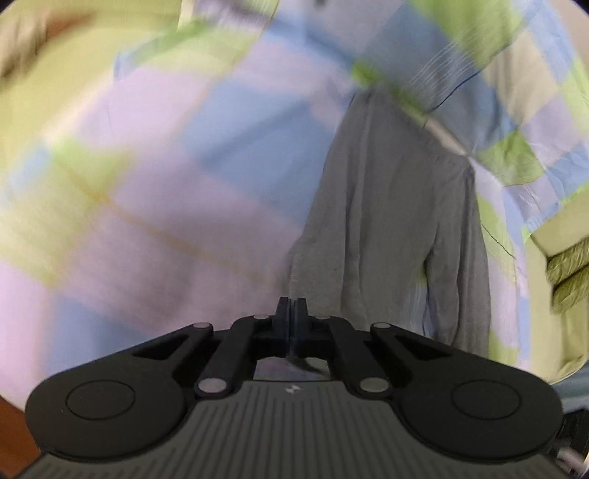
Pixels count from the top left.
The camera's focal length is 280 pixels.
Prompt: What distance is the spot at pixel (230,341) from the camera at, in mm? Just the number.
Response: 83

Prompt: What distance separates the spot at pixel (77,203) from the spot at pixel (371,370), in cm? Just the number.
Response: 24

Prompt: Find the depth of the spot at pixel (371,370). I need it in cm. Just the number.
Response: 7

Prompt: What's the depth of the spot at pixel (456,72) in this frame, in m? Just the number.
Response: 0.37

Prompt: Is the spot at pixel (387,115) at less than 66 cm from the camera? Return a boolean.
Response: True

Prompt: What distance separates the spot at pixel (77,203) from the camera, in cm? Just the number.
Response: 18

